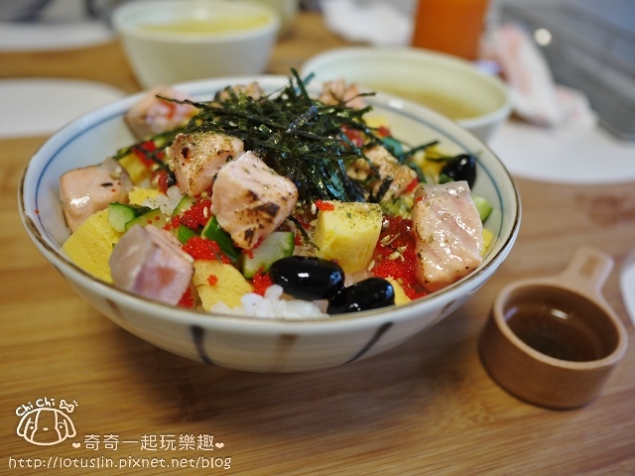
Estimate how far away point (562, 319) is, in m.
0.219
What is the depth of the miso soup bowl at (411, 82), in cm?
33.0
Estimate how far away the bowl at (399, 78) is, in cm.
33.0
